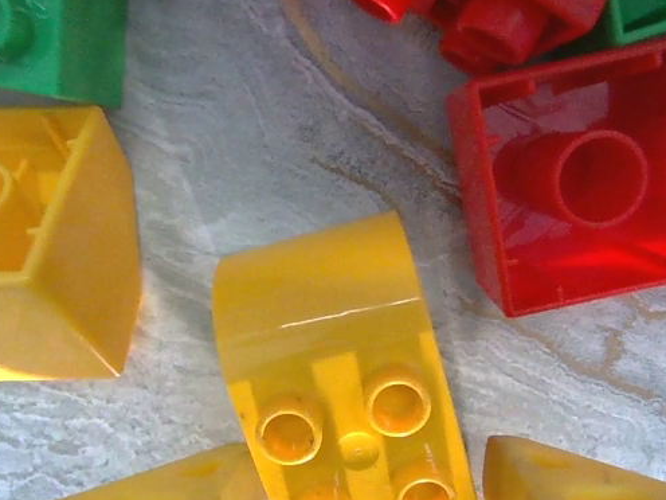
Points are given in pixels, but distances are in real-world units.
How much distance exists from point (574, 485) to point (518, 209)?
44 mm

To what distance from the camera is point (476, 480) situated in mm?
100

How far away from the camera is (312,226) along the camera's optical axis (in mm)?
92

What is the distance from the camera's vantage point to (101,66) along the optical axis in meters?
0.08

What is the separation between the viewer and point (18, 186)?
7.7cm

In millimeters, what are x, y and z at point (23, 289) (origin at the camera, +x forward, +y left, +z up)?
(65, 37, -5)

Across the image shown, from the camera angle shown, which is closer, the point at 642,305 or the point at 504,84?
the point at 504,84

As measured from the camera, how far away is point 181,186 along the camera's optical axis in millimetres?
92

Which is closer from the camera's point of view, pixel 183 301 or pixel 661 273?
pixel 661 273

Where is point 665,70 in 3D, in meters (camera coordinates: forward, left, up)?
(0.068, -0.045, 0.024)

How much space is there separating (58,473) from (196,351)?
3.8 cm

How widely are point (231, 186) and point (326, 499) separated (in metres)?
0.05

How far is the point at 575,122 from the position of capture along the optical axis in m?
0.09

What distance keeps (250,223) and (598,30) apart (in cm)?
6.0

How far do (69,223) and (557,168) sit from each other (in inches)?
2.56

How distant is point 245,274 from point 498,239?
38mm

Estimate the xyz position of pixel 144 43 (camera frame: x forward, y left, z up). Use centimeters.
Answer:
(8.7, 3.0, 3.3)

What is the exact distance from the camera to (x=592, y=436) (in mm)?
97

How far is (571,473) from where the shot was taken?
0.07m

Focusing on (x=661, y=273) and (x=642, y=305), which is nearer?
(x=661, y=273)

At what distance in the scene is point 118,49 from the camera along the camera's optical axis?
8.5cm
